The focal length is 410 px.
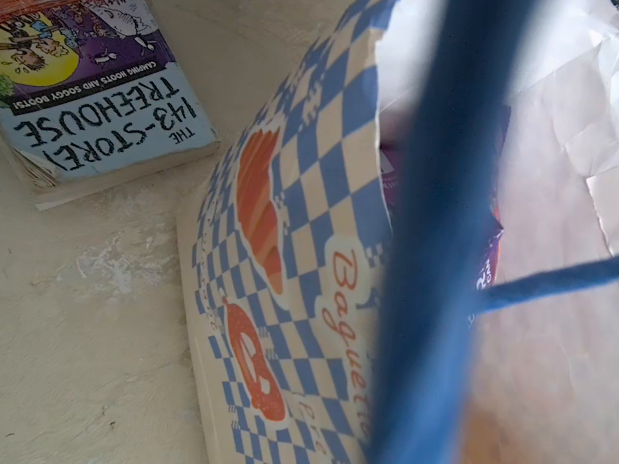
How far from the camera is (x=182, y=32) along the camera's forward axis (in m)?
0.402

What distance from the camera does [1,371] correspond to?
294 millimetres

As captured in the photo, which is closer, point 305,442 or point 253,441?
point 305,442

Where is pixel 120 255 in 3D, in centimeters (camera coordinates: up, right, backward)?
(-1.8, -13.2, -33.5)

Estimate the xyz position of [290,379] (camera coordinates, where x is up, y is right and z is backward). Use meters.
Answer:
(-0.053, -0.006, -0.158)

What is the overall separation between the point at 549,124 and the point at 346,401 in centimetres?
20.3

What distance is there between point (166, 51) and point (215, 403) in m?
0.261

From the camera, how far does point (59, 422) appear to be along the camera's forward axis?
29.5 cm

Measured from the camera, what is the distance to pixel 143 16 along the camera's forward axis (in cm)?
37.0

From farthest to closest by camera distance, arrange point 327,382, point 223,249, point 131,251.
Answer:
point 131,251 → point 223,249 → point 327,382

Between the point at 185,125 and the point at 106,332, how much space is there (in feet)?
0.509

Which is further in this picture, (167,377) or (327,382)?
(167,377)

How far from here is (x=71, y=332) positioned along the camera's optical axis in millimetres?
311

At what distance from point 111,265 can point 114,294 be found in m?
0.020

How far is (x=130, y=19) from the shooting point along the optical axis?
1.192ft

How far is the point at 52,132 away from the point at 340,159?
0.871 ft

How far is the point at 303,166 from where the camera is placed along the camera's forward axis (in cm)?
12.6

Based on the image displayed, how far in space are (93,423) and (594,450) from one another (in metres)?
0.331

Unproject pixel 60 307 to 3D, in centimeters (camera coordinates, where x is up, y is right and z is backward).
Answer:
(-4.9, -16.0, -31.3)

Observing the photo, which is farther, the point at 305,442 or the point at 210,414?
the point at 210,414

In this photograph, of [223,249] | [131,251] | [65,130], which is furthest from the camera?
[131,251]

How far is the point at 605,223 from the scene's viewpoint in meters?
0.227

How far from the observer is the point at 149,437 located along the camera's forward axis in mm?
308
